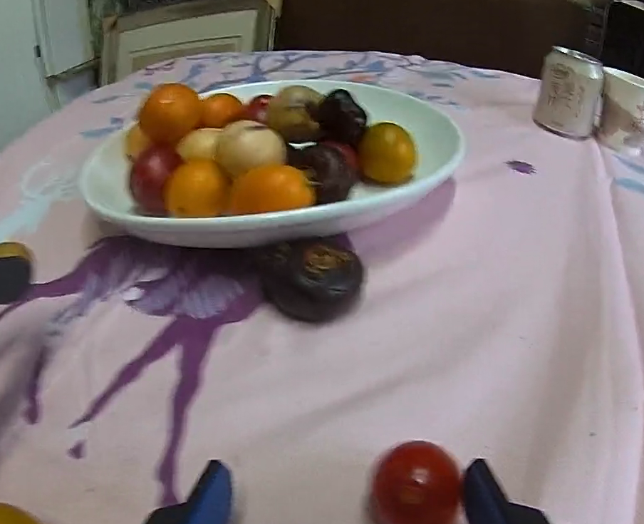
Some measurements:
Would you say the spot at (400,221) sits under 360 millimetres away from the camera?
yes

What's the distance to the spot at (271,331) from the camera position? Roughly is fine. Say it as you would aloud.
one hundred ninety-one millimetres

What's the distance to the spot at (47,417) from the camera position? Roughly is fine. Say it as you would aloud.
one hundred fifty-seven millimetres

How far is the spot at (263,415) from me, looking through this camera? Roughly is fine. Say it as you would aloud.
one hundred fifty-seven millimetres

So how far away from us is the spot at (466,224) in this picture? Roughly is fine. Say it as you would aloud.
two hundred fifty-four millimetres

dist the spot at (271,331) to the spot at (466,224)? Roughly is fine. Say it as you would aloud.
one hundred thirty-six millimetres

